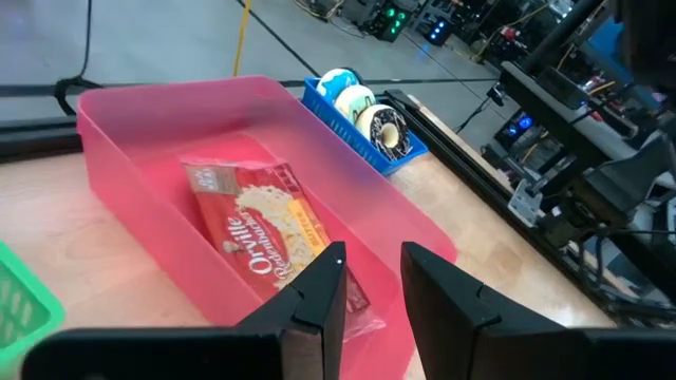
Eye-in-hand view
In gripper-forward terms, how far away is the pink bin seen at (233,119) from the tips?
About 25.7cm along the axis.
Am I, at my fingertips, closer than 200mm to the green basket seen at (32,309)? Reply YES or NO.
YES
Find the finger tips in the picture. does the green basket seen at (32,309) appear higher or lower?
The green basket seen at (32,309) is lower in the picture.
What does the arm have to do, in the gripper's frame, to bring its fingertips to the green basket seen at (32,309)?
You'd move 14.3cm left, 4.1cm down and 2.3cm forward.
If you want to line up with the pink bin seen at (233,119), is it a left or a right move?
Easy: left.
